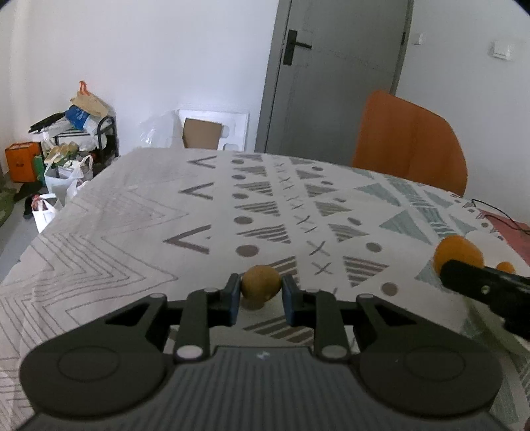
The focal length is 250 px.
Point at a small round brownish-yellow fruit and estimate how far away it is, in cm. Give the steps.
Position in the image: (262, 280)
Opposite edges: (259, 303), (263, 265)
Apparent size = √((263 − 259)² + (303 − 265)²) = 38 px
Actual size ≈ 2.3 cm
Distance = focal length × actual size ÷ apparent size = 250 × 2.3 ÷ 38 = 15.1 cm
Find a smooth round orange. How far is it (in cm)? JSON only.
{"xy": [453, 247], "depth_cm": 13.0}
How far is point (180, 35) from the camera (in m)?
1.121
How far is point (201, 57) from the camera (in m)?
1.227
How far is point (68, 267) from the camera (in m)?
0.159
